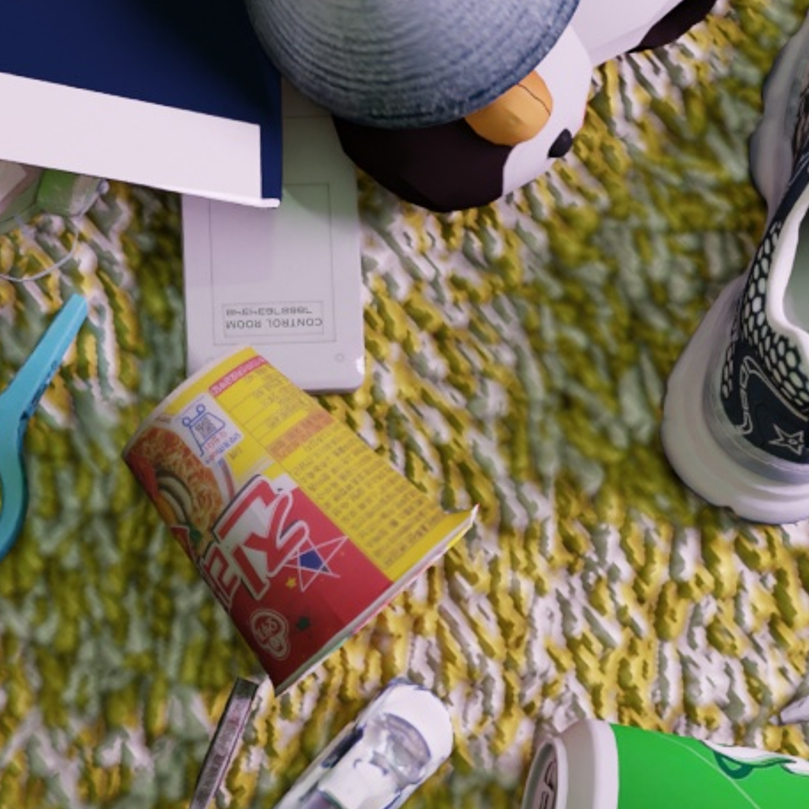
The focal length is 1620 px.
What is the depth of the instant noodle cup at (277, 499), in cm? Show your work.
Edges: (182, 382), (378, 611)
Real size ≈ 11.7 cm
Size in pixels = √((378 − 182)² + (611 − 382)²) = 301 px
Depth = focal length × real size / size in pixels = 1620 × 11.7 / 301 = 63.0 cm
